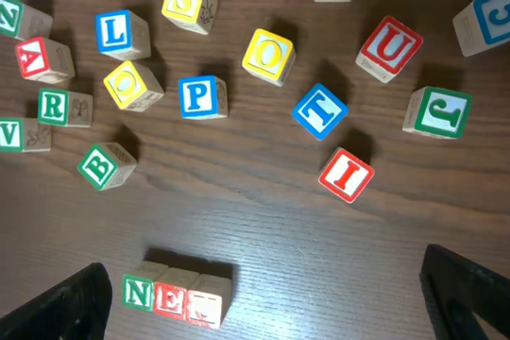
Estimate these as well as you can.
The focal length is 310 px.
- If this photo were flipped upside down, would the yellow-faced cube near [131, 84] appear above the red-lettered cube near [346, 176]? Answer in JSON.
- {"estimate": "no"}
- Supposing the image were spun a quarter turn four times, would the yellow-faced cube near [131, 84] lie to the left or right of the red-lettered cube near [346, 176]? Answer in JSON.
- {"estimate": "left"}
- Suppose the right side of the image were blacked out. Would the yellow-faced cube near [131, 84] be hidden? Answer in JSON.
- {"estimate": "no"}
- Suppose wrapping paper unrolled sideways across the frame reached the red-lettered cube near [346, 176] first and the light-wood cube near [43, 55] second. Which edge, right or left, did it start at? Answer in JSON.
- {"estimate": "right"}
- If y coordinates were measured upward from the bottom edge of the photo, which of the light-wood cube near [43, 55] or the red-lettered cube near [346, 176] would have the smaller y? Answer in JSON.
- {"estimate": "the red-lettered cube"}
